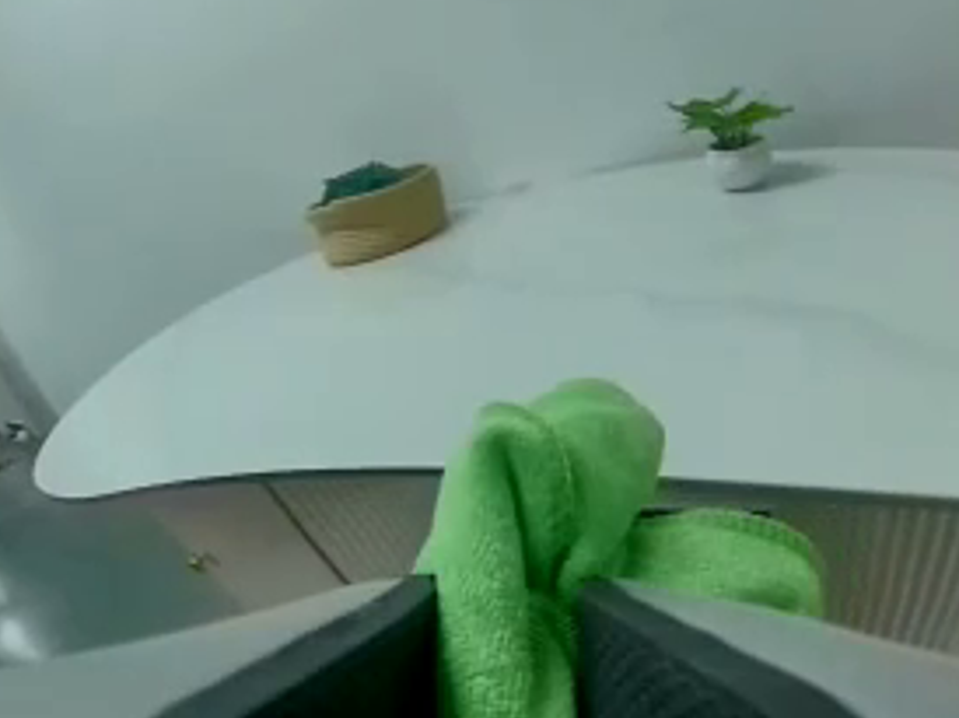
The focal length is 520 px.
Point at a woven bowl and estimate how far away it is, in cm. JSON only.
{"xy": [404, 215], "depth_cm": 66.3}
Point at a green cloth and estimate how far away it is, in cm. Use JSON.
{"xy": [544, 502], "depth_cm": 11.0}
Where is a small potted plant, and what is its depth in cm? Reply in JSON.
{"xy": [736, 145], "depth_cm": 46.0}
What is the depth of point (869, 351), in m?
0.24
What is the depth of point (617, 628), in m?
0.08
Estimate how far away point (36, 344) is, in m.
2.02
